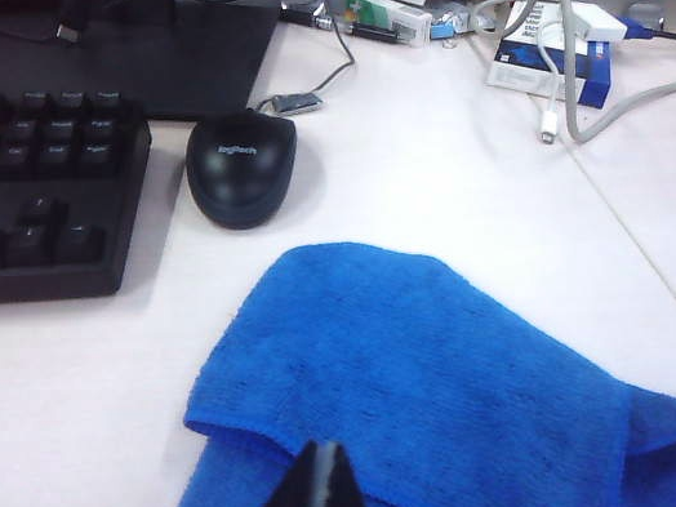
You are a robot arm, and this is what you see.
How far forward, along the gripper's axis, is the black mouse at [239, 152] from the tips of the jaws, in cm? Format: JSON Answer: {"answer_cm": 23.5}
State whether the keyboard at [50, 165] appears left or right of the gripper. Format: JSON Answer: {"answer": "left"}
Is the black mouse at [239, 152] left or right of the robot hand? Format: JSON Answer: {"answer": "left"}
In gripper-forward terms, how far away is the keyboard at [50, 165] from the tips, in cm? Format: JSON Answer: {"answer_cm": 20.5}
